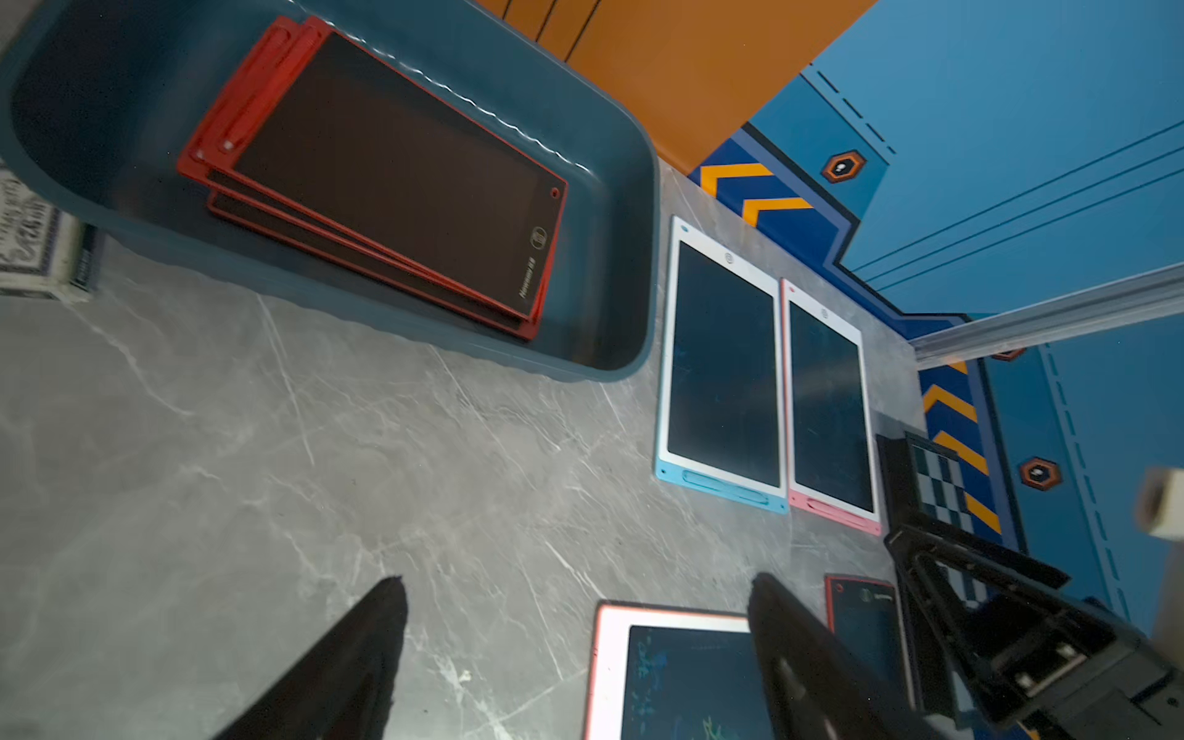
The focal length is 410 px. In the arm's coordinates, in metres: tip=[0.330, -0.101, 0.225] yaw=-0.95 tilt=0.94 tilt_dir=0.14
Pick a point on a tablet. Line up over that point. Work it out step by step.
Tablet: at (721, 407)
Where the gripper would land: (404, 546)
Error right in the image ~ 0.301 m
Error up in the image ~ 0.118 m
Image right, in the arm's axes = (cos(yaw), sin(yaw)) = (cos(-0.95), sin(-0.95)) = (0.582, -0.813)
Image up, in the arm's axes = (-sin(yaw), cos(yaw)) = (0.813, 0.582)
Move = error right * image right + error up * image up = 0.301 * (0.582, -0.813) + 0.118 * (0.813, 0.582) = (0.271, -0.176) m
Target = tip + move = (0.330, -0.101) + (0.271, -0.176) = (0.601, -0.277) m
Length of the move = sqrt(0.271**2 + (-0.176)**2) = 0.323 m
Lined up already (within 0.02 m)? 0.323 >= 0.02, so no
